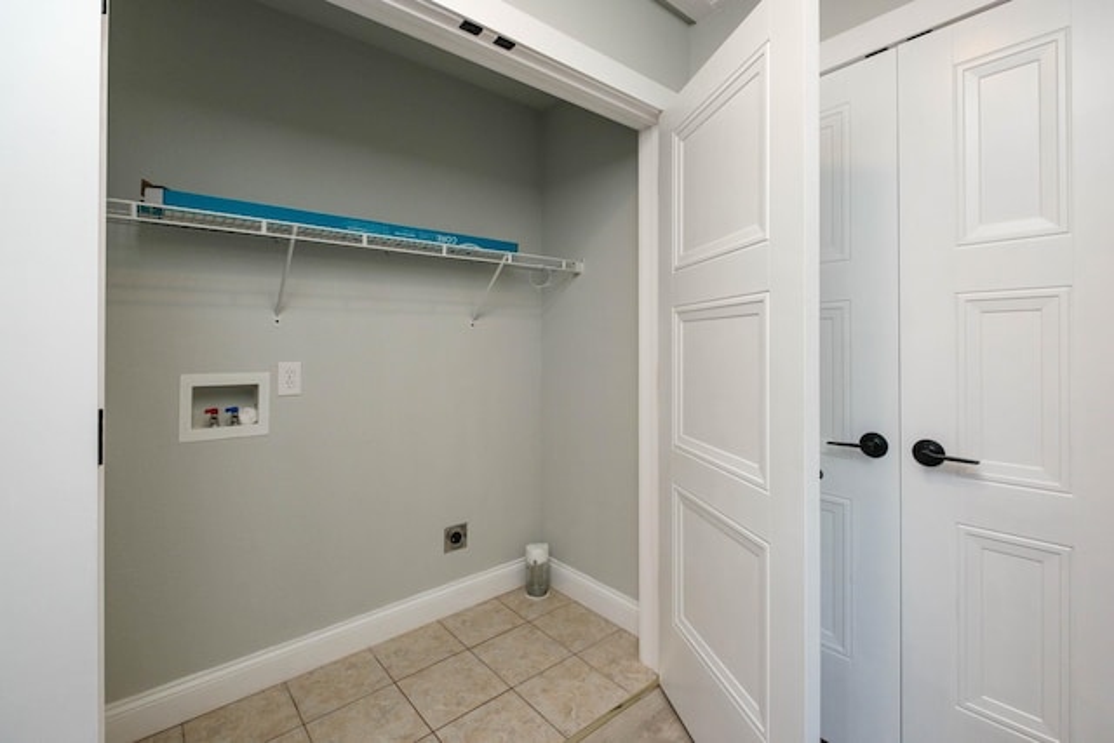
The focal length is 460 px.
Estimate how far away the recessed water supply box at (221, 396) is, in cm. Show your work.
Edge pixels: (179, 407), (269, 407)
Real size ≈ 31.5 cm
Size in the image = 269 - 179 = 90 px
Distance from the camera = focal length · real size / size in the image = 460 · 31.5 / 90 = 161.0 cm
